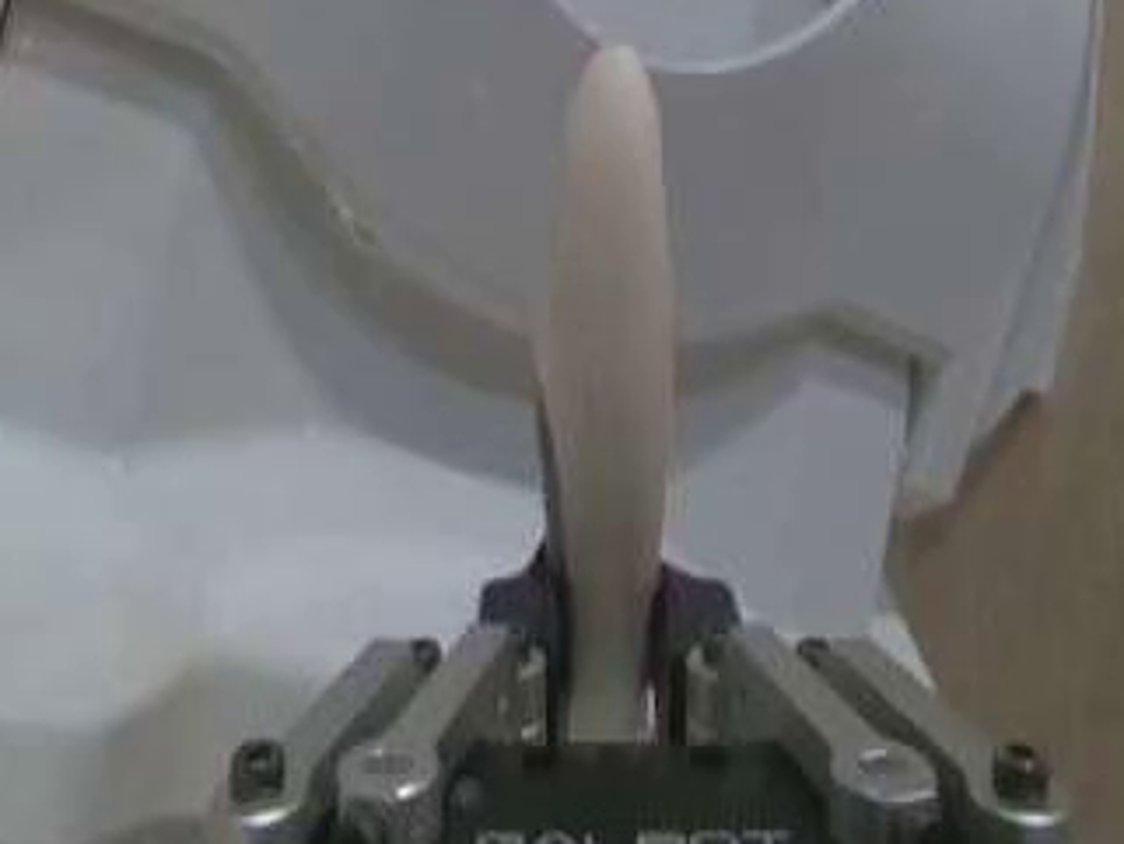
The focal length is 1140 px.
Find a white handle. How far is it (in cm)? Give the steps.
Location: (600, 313)
Edges: (540, 395), (674, 395)
Size in the image = 674 - 540 = 134 px
True size: about 2.1 cm
Distance from the camera = focal length * true size / size in the image = 1140 * 2.1 / 134 = 17.9 cm
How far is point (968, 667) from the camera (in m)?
0.786
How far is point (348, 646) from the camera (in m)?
0.297
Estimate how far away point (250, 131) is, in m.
0.319
